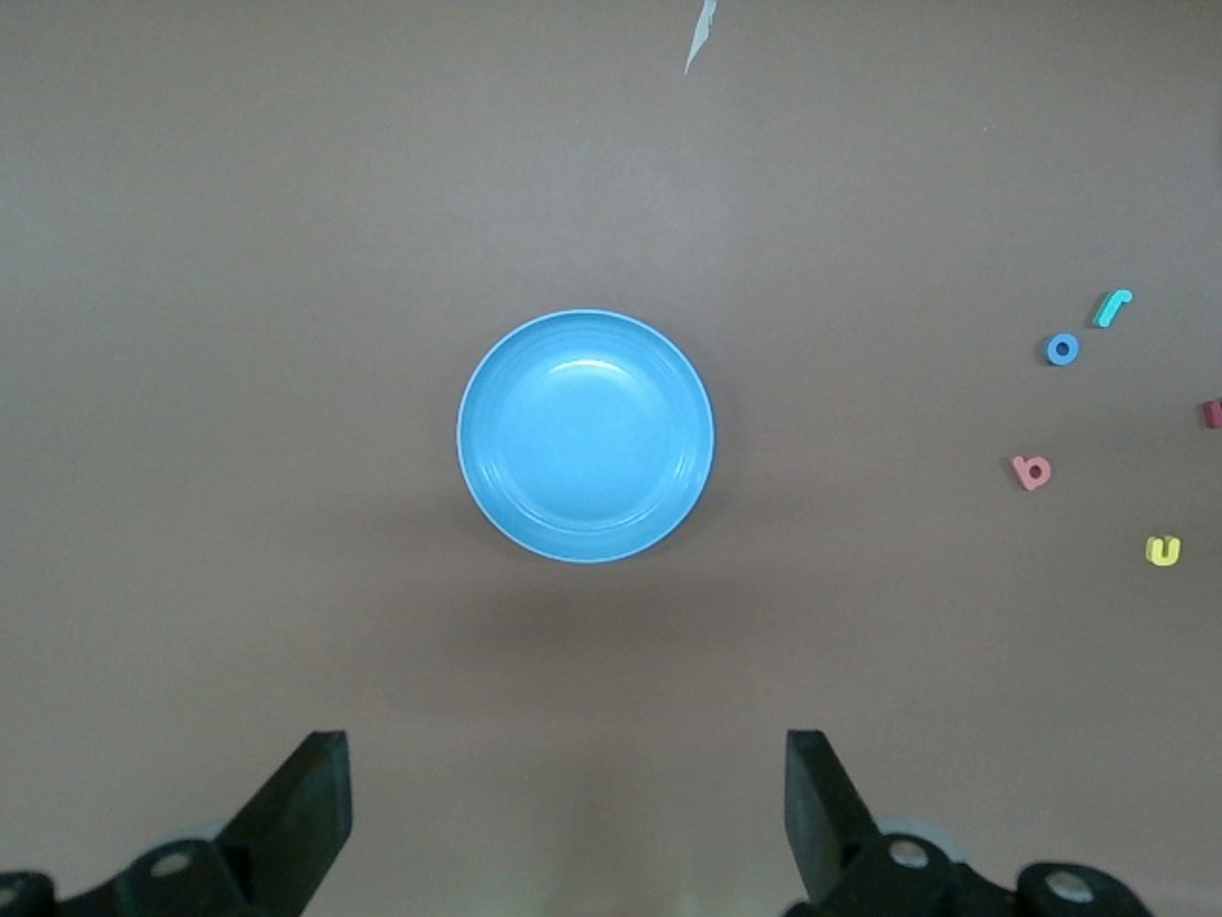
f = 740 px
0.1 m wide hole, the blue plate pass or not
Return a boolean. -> False
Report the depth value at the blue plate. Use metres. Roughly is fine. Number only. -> 0.59
